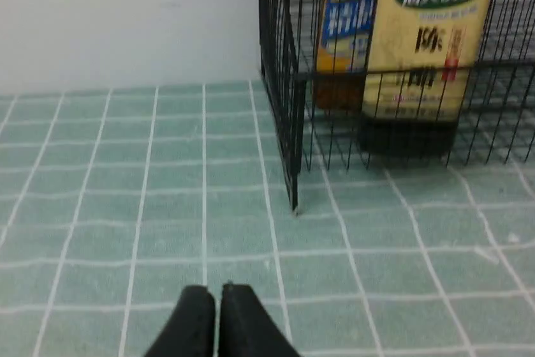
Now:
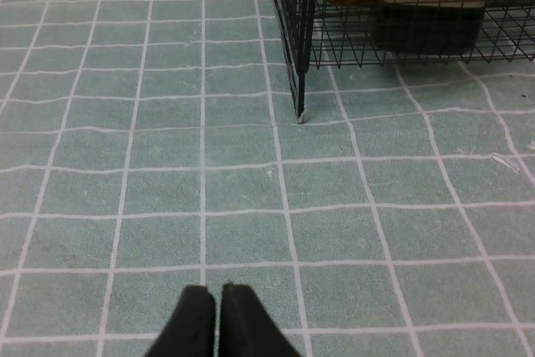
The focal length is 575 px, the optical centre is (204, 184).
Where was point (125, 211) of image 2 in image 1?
[133, 302]
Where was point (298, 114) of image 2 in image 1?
[292, 209]
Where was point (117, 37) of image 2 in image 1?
[124, 133]
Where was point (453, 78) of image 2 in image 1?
[435, 173]
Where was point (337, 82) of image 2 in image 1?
[328, 176]
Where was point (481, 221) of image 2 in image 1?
[464, 310]
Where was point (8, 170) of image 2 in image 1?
[24, 262]
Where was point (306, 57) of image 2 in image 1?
[298, 160]
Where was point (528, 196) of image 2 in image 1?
[507, 286]
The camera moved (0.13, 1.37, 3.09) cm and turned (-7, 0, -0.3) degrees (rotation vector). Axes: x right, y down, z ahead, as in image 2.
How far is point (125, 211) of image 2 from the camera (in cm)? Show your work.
Match in image 1: (133, 302)
Lens distortion: small
With the camera's turn undone = (133, 302) rotated by (7, 0, 0.3) degrees = (134, 230)
Parallax in y = 230 - 211 = 19 px
Pixels from centre = 230 - 184 = 46 px
Depth = (focal length * move down - pixels from centre * move ahead) / parallax = (575 * 1.37 - 46 * 3.09) / 19 = (787.75 - 142.14) / 19 = 645.61 / 19 = 34.0 cm
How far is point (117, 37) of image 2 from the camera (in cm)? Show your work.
Match in image 1: (124, 133)
Lens distortion: small
With the camera's turn undone = (124, 133) rotated by (7, 0, 0.3) degrees = (123, 61)
Parallax in y = 61 - 37 = 24 px
Pixels from centre = 61 - 184 = -123 px
Depth = (focal length * move down - pixels from centre * move ahead) / parallax = (575 * 1.37 - (-123) * 3.09) / 24 = (787.75 - (-380.07)) / 24 = 1167.82 / 24 = 48.7 cm
